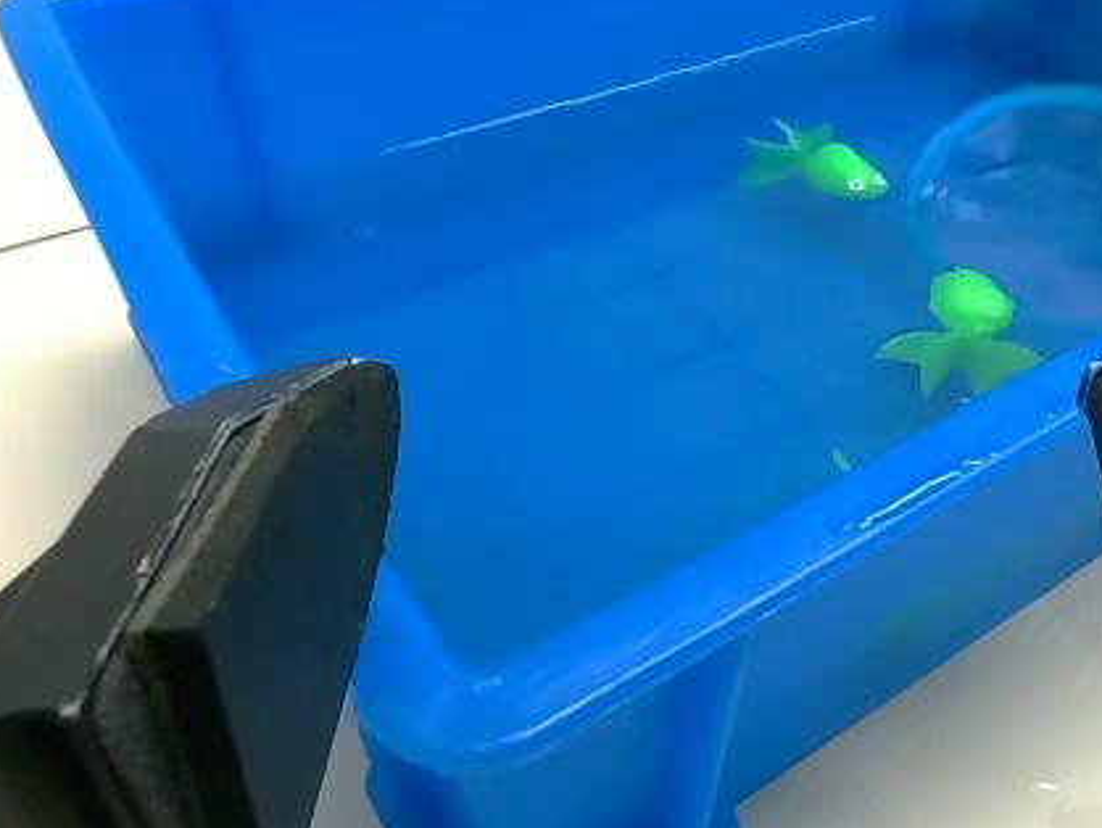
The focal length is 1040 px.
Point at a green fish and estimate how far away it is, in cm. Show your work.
Pixel: (834, 167)
Opposite edges: (750, 150), (868, 165)
Size in pixels = sqrt((868 - 750)^2 + (165 - 150)^2) = 119 px
True size ≈ 3.4 cm
Depth = focal length * true size / size in pixels = 1040 * 3.4 / 119 = 29.7 cm
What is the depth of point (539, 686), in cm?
10.3
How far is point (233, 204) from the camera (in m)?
0.242
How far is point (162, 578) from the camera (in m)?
0.060
